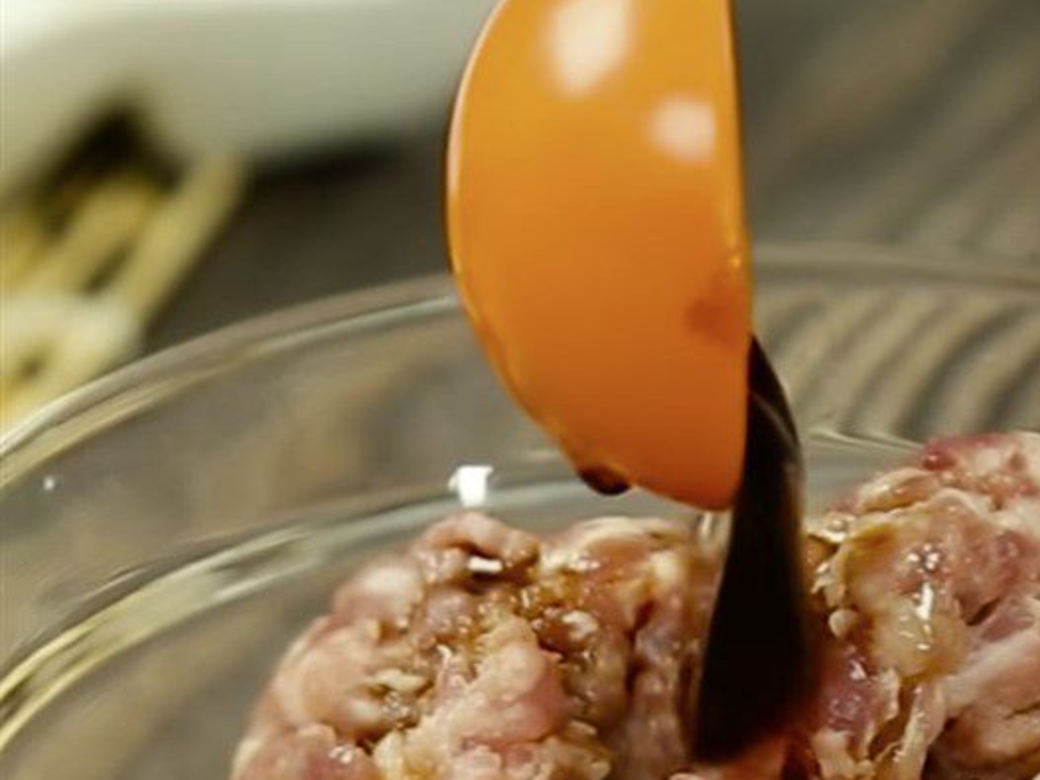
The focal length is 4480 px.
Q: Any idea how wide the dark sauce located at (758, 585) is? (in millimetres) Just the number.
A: 10
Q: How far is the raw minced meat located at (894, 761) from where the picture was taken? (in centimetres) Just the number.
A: 49.8
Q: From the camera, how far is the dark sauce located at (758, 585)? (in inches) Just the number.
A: 20.0
